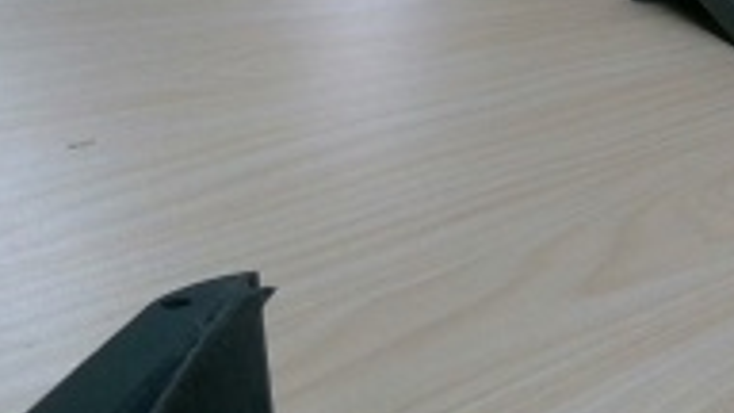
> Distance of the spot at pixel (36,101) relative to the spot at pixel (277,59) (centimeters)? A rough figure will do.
About 10 centimeters, straight-line.
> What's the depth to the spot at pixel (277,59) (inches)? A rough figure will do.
Somewhere near 15 inches.
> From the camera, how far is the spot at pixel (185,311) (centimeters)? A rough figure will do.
The depth is 9 centimeters.
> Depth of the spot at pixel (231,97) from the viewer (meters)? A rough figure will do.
Maybe 0.35 meters.
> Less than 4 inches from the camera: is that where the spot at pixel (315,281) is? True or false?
false
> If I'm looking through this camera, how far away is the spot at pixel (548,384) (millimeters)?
211 millimeters, roughly.
